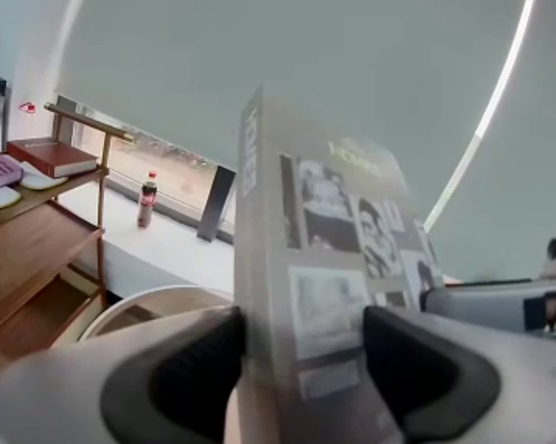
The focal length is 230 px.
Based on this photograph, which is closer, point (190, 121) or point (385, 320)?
point (385, 320)

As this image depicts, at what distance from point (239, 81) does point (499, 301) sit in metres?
0.821

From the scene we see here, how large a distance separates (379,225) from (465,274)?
1251 mm

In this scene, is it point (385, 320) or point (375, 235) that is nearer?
point (385, 320)

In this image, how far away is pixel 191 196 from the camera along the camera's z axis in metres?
1.100

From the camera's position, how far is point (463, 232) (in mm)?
868

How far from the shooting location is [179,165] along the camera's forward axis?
3.396 feet

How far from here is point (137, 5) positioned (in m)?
0.576

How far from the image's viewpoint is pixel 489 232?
858mm

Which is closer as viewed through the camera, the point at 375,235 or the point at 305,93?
the point at 375,235

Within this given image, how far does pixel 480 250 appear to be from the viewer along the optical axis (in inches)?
35.66

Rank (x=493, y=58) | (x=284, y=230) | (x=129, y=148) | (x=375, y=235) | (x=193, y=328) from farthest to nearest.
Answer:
(x=129, y=148) → (x=493, y=58) → (x=375, y=235) → (x=284, y=230) → (x=193, y=328)

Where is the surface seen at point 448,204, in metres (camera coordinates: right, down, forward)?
(0.696, -0.059, 0.817)

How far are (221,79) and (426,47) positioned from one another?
71.8 centimetres

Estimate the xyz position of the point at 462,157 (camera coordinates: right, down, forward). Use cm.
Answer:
(71.4, -23.7, 72.7)

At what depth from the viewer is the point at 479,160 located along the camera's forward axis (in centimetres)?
72.2

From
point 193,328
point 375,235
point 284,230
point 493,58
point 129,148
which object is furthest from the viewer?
point 129,148

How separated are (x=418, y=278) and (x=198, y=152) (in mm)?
829

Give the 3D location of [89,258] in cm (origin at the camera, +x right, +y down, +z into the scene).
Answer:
(-73.5, 15.8, 80.1)

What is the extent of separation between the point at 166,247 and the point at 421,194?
1.018 metres

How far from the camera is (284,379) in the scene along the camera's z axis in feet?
0.263

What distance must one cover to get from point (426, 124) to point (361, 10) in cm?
46.1

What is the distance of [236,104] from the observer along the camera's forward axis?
28.48 inches
